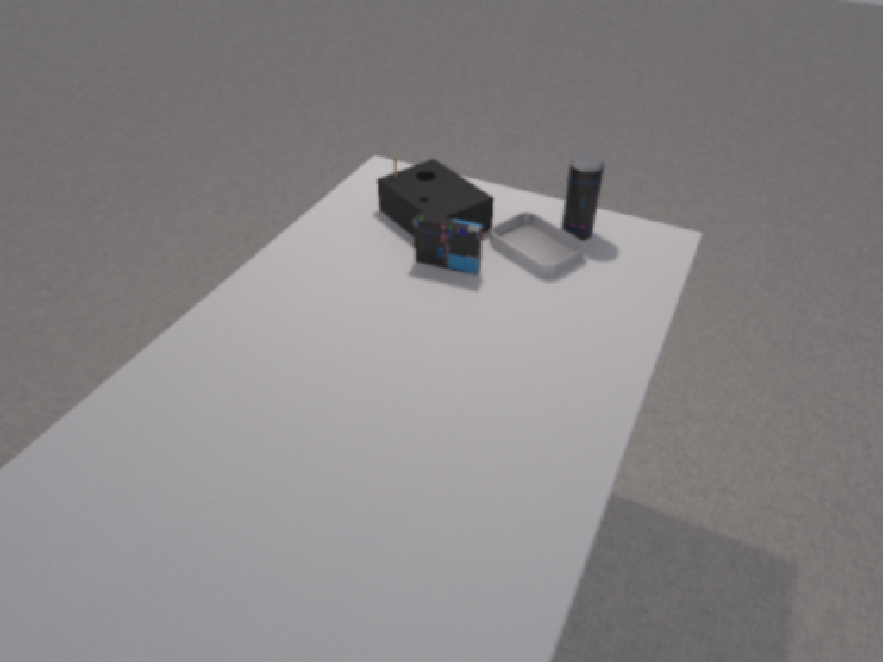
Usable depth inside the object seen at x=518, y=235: 20 millimeters
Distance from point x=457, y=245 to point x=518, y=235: 147 millimeters
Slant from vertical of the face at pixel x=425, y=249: 0 deg
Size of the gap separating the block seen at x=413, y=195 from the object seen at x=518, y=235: 20 millimeters
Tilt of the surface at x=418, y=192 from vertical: 89 deg
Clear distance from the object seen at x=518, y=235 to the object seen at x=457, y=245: 53 millimeters
